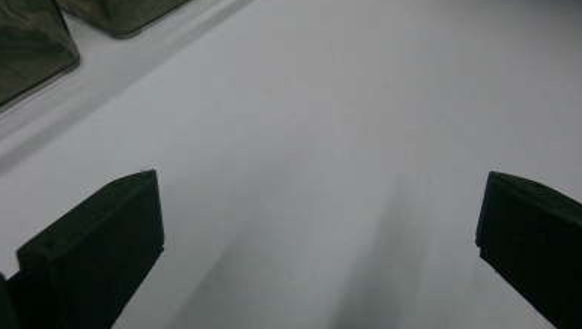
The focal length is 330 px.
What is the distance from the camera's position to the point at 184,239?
12.6 centimetres

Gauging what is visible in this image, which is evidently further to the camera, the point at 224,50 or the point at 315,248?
the point at 224,50

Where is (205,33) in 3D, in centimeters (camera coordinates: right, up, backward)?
(-5.4, 8.3, -20.4)

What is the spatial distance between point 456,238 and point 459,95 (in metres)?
0.097

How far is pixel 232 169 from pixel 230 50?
3.45 inches

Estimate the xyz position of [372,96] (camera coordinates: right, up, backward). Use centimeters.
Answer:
(4.6, 3.9, -18.6)

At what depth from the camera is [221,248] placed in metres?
0.126

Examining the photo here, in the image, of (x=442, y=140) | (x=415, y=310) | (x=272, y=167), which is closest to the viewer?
(x=415, y=310)

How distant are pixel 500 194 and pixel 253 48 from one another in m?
0.165

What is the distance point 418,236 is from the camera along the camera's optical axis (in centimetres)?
13.7

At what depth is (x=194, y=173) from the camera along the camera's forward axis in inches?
5.66

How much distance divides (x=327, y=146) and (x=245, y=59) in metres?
0.077

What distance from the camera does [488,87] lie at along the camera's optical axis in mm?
202

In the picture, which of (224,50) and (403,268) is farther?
(224,50)

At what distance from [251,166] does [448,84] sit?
135 mm

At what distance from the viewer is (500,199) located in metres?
0.073

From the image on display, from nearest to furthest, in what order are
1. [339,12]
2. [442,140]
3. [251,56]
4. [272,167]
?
1. [272,167]
2. [442,140]
3. [251,56]
4. [339,12]

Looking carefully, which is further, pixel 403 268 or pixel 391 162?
pixel 391 162

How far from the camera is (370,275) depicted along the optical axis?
0.125 metres

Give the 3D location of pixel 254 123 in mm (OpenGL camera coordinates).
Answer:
(-18, 20, -164)

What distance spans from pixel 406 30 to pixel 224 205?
7.24 inches

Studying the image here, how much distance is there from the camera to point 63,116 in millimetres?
155

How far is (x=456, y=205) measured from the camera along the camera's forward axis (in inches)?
5.85
